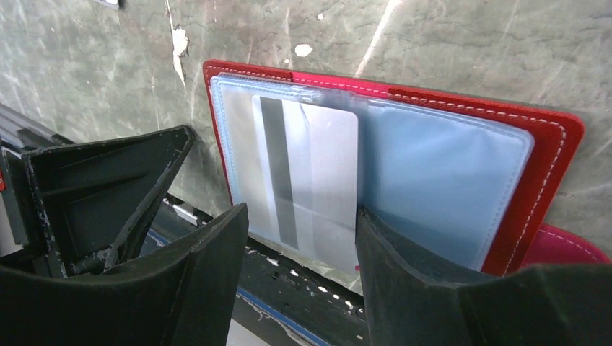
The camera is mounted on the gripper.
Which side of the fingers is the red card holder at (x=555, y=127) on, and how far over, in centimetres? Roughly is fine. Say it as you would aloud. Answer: eight centimetres to the right
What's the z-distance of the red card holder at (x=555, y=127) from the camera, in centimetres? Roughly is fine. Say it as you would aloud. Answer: nine centimetres
